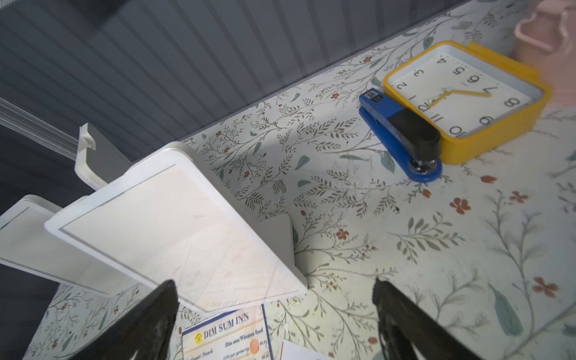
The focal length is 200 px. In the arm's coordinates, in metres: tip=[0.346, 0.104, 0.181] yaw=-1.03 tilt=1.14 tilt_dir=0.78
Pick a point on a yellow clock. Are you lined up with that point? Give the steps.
Yellow clock: at (478, 94)
Where the gripper would land, going straight down: (354, 315)
Gap right in the picture: about 0.187 m
Gap up in the picture: about 0.195 m
Picture right, in the arm's axes = (cos(yaw), sin(yaw)) = (cos(-1.03), sin(-1.03)) = (0.515, -0.857)
Picture up, in the arm's axes = (-sin(yaw), cos(yaw)) = (0.857, 0.515)
Move = gap right * picture right + gap up * picture up = 0.187 * (0.515, -0.857) + 0.195 * (0.857, 0.515) = (0.263, -0.060) m
Goal = tip + move = (0.346, 0.104) + (0.263, -0.060) = (0.609, 0.044) m
Distance to move = sqrt(0.263^2 + (-0.060)^2) = 0.270 m
Lined up (within 0.02 m)? 0.270 >= 0.02, so no
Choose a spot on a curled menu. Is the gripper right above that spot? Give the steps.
Curled menu: at (232, 336)
Where the gripper would land, going straight down: (354, 315)
Gap right in the picture: about -0.160 m
Gap up in the picture: about -0.019 m
Picture right, in the arm's axes = (cos(yaw), sin(yaw)) = (cos(-1.03), sin(-1.03)) = (0.515, -0.857)
Picture up, in the arm's axes = (-sin(yaw), cos(yaw)) = (0.857, 0.515)
Move = gap right * picture right + gap up * picture up = -0.160 * (0.515, -0.857) + (-0.019) * (0.857, 0.515) = (-0.099, 0.127) m
Goal = tip + move = (0.346, 0.104) + (-0.099, 0.127) = (0.247, 0.231) m
Distance to move = sqrt((-0.099)^2 + 0.127^2) = 0.161 m
Lined up (within 0.02 m)? 0.161 >= 0.02, so no
